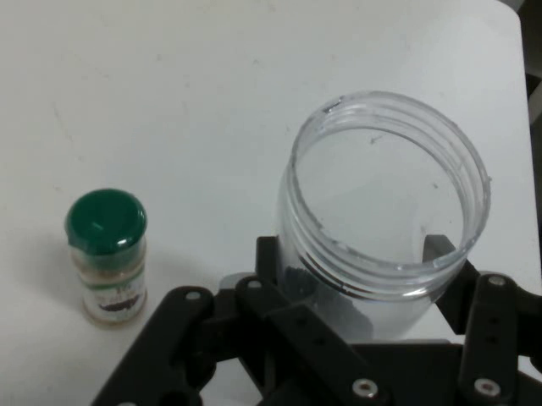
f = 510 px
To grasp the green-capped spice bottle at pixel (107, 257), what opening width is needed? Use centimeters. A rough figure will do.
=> It measures about 4 cm.
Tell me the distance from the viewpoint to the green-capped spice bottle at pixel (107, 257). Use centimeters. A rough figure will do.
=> 24 cm.
